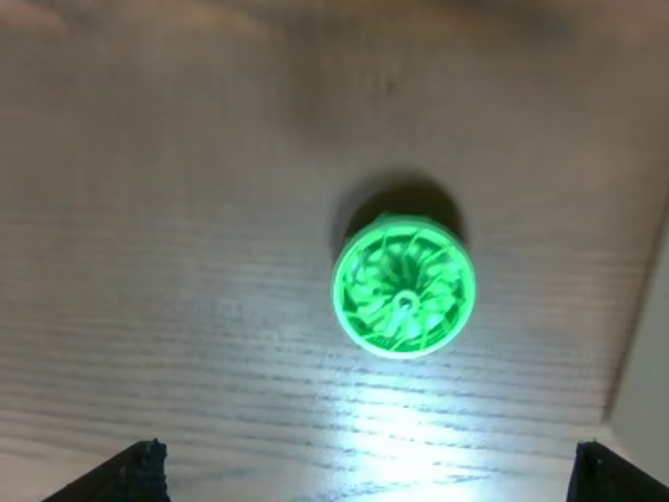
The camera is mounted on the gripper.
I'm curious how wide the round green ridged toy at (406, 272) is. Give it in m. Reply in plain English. That'd be about 0.050 m.
